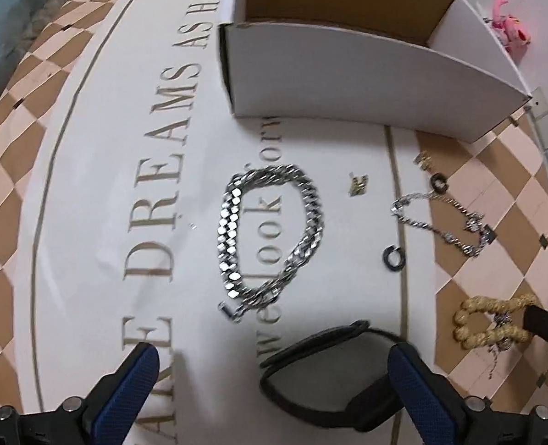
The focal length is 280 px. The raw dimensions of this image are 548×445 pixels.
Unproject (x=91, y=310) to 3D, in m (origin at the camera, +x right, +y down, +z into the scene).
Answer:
(-0.101, 0.045, 0.126)

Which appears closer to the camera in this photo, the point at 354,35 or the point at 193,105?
the point at 354,35

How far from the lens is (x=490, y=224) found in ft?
0.51

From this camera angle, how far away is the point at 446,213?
155mm

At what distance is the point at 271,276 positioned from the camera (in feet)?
0.45

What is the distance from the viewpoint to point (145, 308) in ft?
0.42

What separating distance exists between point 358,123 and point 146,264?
0.15 meters

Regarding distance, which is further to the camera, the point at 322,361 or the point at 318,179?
the point at 318,179

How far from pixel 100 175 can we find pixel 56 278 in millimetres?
68

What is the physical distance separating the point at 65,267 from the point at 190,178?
0.303 ft

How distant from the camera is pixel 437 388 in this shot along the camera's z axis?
6.8 centimetres

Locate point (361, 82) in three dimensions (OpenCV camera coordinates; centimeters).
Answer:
(4.5, -7.5, 13.0)

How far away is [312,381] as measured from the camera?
12.5 cm

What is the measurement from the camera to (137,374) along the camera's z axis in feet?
0.27

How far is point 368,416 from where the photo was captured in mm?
96

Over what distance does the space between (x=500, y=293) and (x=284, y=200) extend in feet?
0.53

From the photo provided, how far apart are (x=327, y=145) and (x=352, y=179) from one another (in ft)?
0.08

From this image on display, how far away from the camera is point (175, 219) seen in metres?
0.14

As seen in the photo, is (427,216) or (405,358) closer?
(405,358)

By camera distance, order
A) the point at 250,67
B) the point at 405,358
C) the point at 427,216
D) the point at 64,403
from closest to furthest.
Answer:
the point at 64,403
the point at 405,358
the point at 250,67
the point at 427,216

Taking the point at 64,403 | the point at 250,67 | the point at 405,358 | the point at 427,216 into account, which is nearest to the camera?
the point at 64,403

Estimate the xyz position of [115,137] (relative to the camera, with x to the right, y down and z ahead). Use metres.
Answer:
(-0.101, -0.058, 0.156)

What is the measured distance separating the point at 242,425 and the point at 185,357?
0.154 ft
